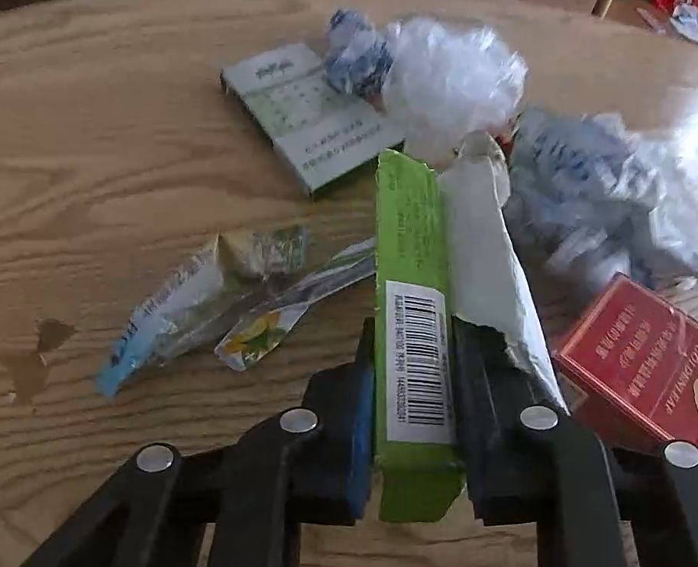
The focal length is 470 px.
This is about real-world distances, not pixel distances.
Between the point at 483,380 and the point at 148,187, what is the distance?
0.185 metres

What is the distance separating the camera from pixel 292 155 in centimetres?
21.8

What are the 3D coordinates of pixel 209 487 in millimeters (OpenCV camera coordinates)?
(-25, 36, 74)

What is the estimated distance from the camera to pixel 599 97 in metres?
0.305

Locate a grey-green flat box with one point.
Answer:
[311, 115]

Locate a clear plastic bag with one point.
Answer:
(456,79)

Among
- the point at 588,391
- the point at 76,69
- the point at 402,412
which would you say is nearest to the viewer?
the point at 402,412

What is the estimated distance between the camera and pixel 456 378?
9.7cm

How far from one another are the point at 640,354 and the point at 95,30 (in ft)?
1.214

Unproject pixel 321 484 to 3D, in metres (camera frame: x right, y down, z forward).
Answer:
(-0.005, 0.033, 0.071)

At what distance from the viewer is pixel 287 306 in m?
0.186

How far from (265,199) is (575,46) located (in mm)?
315

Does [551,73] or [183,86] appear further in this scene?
[551,73]

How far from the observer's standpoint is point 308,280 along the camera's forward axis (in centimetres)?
19.5

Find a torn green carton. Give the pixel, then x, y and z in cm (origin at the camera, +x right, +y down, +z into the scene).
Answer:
(411, 285), at (1.5, 0.1, 11.7)

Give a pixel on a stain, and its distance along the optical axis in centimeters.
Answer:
[35,360], 16.5 centimeters

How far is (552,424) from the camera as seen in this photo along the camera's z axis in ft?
0.251

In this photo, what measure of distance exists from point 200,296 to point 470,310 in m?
0.104

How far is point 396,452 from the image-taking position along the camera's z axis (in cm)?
8.9

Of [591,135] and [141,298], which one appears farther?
[141,298]

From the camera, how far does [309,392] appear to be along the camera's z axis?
0.094 m
